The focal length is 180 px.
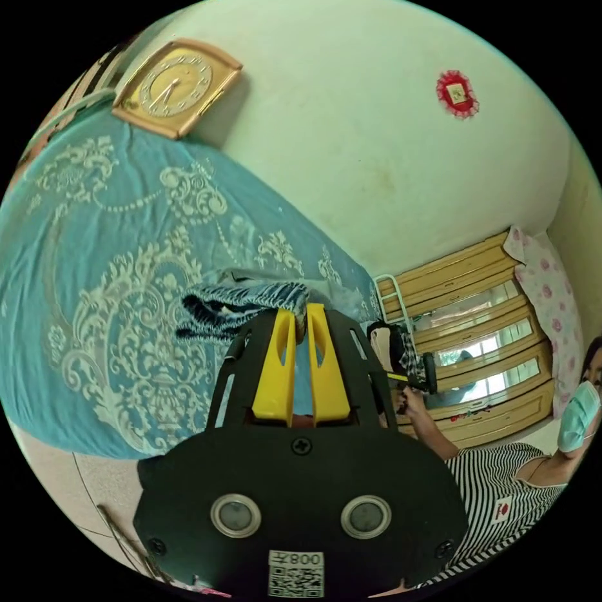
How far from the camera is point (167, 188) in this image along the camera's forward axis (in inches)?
15.33

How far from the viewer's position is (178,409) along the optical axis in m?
0.27

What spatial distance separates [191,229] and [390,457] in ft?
1.88

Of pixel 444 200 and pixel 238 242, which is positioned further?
pixel 444 200

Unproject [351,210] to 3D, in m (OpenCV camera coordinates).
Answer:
(0.323, -0.584, 1.064)

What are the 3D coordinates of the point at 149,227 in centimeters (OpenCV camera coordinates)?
(-37.1, -18.4, 33.2)

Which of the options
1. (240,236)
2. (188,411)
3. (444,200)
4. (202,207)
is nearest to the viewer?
(188,411)

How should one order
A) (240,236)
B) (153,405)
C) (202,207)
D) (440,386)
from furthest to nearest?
1. (440,386)
2. (240,236)
3. (202,207)
4. (153,405)

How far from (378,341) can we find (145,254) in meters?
1.16

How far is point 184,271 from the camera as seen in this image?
0.39 metres

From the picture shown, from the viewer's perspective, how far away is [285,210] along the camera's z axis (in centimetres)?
87.4

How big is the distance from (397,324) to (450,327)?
21.05 inches

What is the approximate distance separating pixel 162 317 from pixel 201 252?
209 millimetres

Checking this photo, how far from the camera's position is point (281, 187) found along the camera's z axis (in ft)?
2.87

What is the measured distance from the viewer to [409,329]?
1.54 m

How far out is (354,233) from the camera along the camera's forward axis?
4.163 feet

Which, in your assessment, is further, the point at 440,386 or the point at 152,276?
the point at 440,386

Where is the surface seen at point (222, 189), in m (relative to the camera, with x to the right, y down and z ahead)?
(-0.290, -0.413, 0.565)

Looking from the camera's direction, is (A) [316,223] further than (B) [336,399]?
Yes

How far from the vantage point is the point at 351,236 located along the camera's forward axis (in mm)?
1291

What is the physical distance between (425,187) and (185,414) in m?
1.52

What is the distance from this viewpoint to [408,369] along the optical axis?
1.19m

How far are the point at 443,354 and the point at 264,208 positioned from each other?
1.83m
